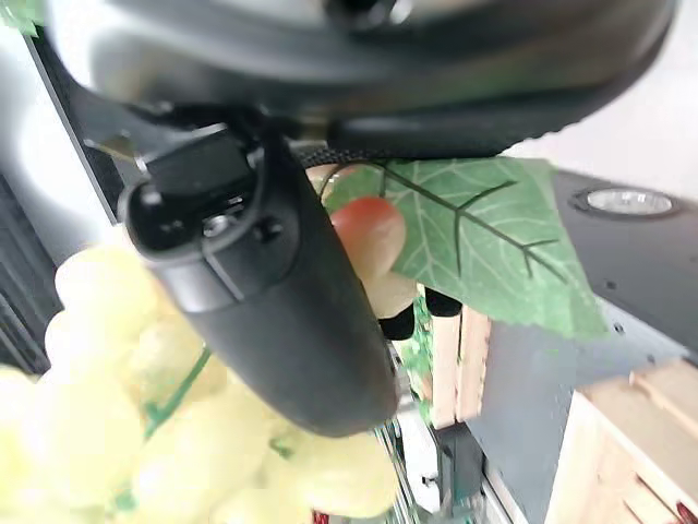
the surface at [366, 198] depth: 85 millimetres
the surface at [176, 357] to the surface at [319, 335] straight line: 42 millimetres
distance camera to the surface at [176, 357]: 81 millimetres
